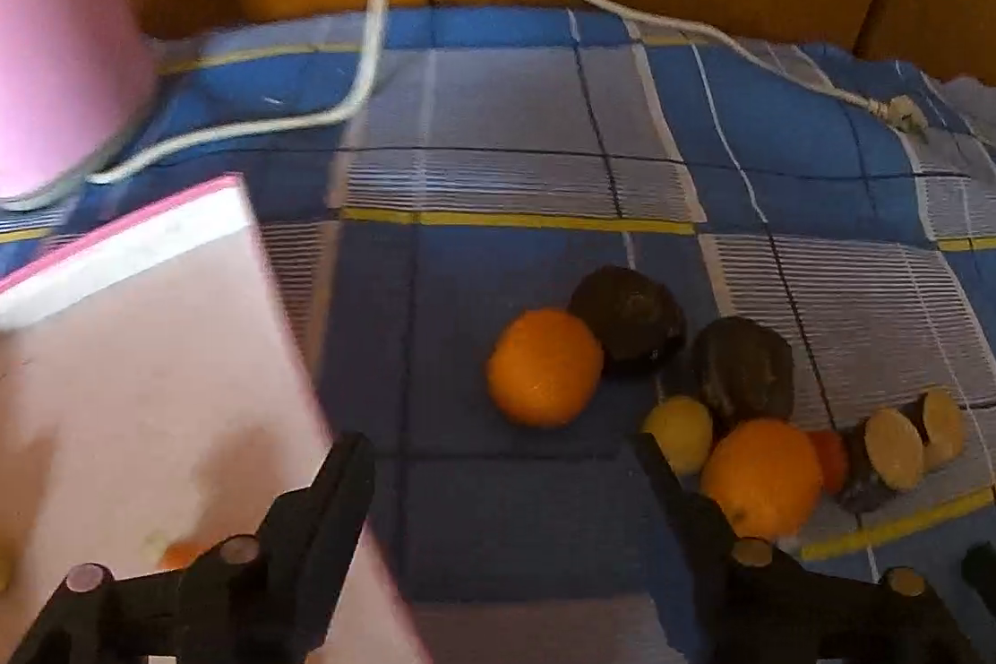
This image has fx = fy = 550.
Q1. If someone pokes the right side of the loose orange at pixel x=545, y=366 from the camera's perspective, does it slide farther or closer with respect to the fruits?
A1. farther

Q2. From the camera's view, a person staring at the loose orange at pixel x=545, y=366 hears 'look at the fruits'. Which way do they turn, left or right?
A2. right

